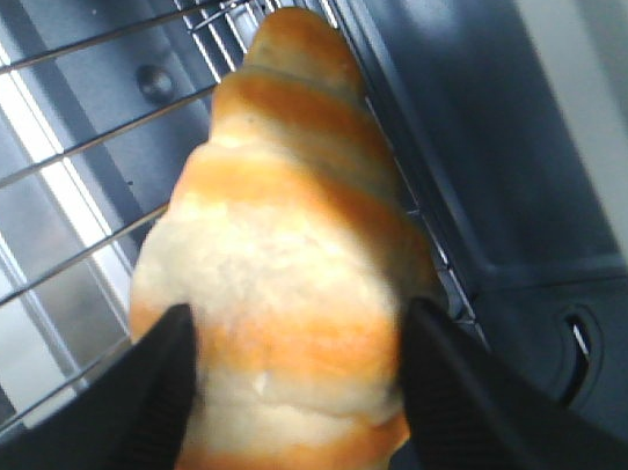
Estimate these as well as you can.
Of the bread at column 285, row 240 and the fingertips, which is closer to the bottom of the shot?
the fingertips
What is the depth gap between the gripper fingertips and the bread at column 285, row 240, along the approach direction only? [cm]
0.6 centimetres
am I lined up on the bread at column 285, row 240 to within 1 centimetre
no
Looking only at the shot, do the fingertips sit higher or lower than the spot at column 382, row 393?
higher
